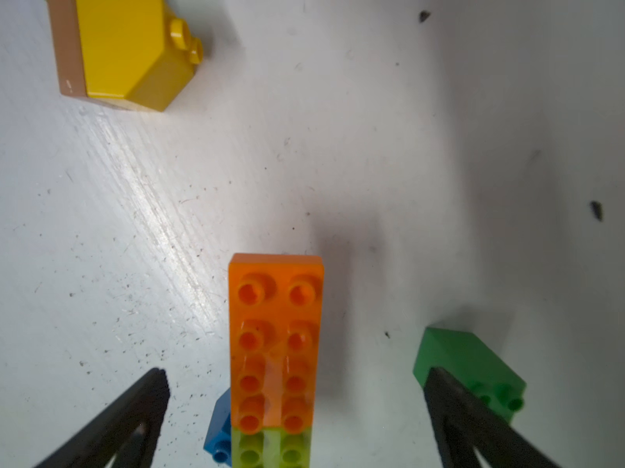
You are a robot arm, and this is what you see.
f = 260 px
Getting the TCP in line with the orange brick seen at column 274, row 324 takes 0.007 m to the left and 0.020 m up.
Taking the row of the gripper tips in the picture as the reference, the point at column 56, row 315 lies above it.
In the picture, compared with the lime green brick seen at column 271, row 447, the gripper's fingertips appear higher.
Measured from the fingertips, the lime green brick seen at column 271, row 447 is 0.034 m away.
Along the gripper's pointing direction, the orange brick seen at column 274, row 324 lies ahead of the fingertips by 0.006 m.
